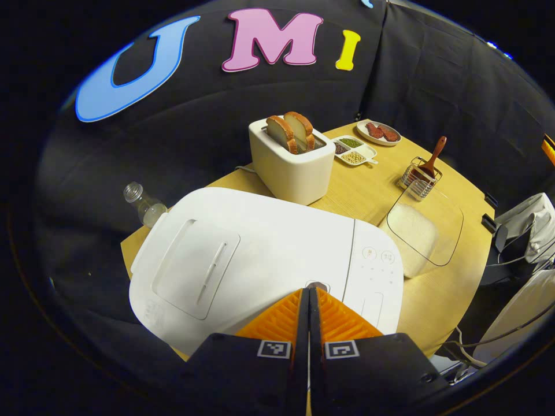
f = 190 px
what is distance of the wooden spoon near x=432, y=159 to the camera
About 37.4 centimetres

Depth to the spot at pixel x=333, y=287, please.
About 14.6 centimetres

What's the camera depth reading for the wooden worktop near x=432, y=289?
About 29.4 centimetres

